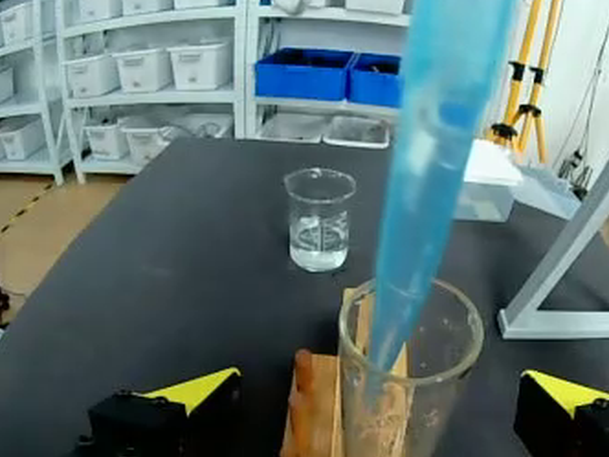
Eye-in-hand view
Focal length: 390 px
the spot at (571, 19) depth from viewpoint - 1.65 meters
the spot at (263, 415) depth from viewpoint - 0.25 meters
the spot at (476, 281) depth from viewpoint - 0.36 meters
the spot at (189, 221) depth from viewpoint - 0.45 meters
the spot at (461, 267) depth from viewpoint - 0.38 meters
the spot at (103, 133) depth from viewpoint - 2.03 meters
